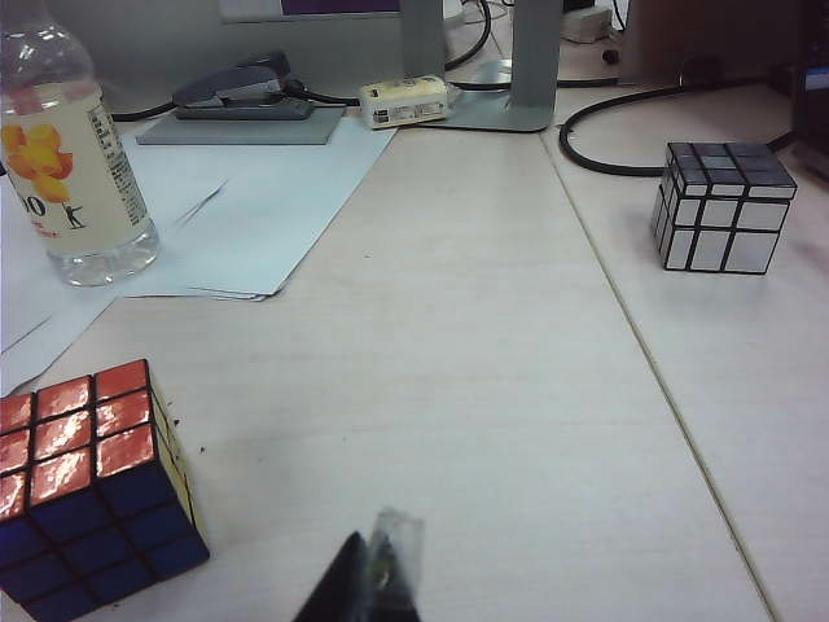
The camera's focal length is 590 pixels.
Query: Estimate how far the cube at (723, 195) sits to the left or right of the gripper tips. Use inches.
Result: Right by 6.5 inches
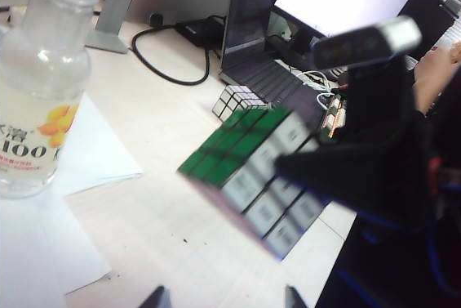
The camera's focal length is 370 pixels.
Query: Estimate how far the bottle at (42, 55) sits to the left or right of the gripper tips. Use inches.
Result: Left by 5.8 inches
